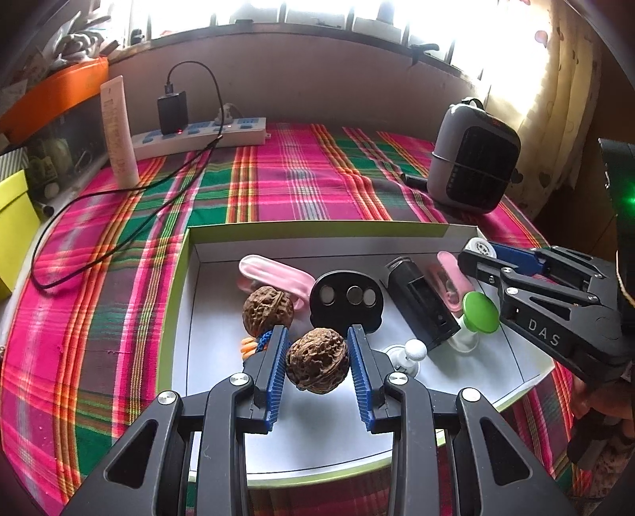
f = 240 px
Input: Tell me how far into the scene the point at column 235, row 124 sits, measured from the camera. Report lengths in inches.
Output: About 12.6 in
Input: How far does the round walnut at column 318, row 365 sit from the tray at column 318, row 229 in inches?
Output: About 3.8 in
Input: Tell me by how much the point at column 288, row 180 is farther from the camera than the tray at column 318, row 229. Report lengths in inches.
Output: About 3.6 in
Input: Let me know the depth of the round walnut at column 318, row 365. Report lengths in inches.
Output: About 3.8 in
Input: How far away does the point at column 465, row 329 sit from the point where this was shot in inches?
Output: About 5.6 in
